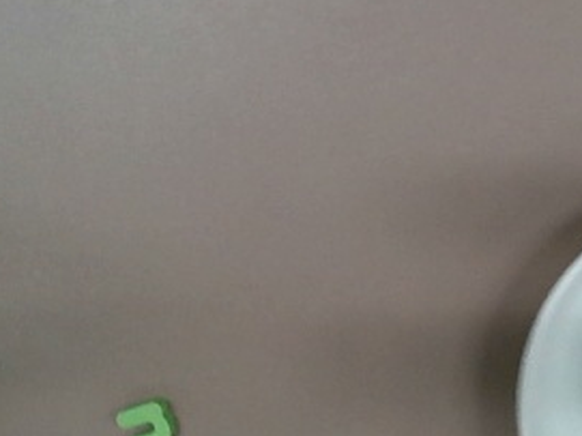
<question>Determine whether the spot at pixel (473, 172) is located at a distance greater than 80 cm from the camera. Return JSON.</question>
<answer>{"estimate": false}</answer>
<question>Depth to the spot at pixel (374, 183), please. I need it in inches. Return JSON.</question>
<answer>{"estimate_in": 15.0}</answer>
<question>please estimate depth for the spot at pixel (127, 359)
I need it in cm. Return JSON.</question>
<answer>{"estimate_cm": 41.8}</answer>
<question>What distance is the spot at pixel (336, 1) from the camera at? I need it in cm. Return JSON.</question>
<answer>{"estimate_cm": 36.7}</answer>
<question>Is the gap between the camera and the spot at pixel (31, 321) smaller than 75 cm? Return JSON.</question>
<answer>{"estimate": true}</answer>
